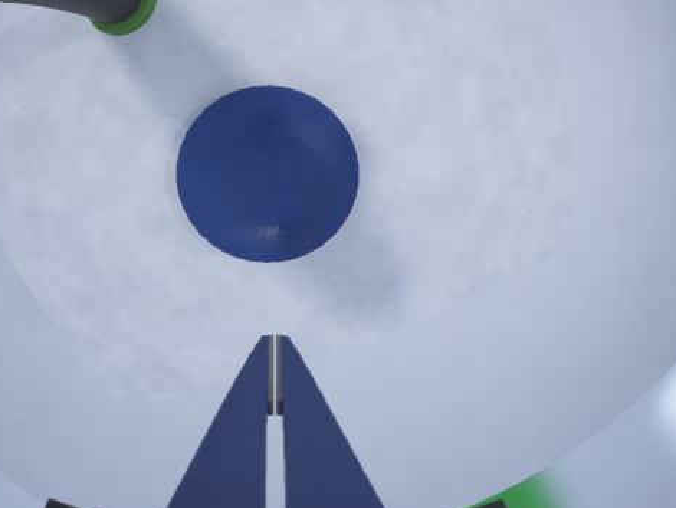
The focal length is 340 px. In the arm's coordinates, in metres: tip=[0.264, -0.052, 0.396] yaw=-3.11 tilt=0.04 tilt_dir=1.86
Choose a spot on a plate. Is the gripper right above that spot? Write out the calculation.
Plate: at (268, 174)
Going straight down, the gripper lands at: (274, 170)
Gap right in the image ≈ -0.007 m
Gap up in the image ≈ -0.006 m
Image right, in the arm's axes = (cos(yaw), sin(yaw)) = (cos(-3.11), sin(-3.11)) = (-1.000, -0.032)
Image up, in the arm's axes = (-sin(yaw), cos(yaw)) = (0.032, -1.000)
Move = gap right × image right + gap up × image up = -0.007 × (-1.000, -0.032) + (-0.006) × (0.032, -1.000) = (0.007, 0.006) m
New position = tip + move = (0.264, -0.052) + (0.007, 0.006) = (0.271, -0.046) m
Length of the move = √(0.007² + 0.006²) = 0.009 m
Lined up (within 0.02 m)? 0.009 < 0.02, so yes
